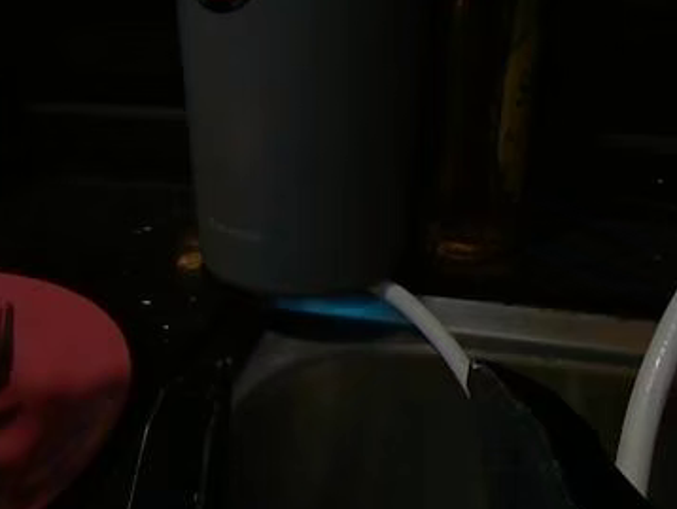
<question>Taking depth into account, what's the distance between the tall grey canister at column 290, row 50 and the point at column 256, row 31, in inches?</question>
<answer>0.6 inches</answer>
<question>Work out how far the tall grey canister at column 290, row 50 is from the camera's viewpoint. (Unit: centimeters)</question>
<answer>32.0 centimeters</answer>
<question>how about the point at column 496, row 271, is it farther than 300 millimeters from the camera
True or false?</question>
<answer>true</answer>
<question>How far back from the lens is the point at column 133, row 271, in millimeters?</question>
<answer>393 millimeters</answer>
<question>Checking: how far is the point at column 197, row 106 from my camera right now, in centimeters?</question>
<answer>35.6 centimeters</answer>
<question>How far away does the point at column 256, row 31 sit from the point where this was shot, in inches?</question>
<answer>12.5 inches</answer>
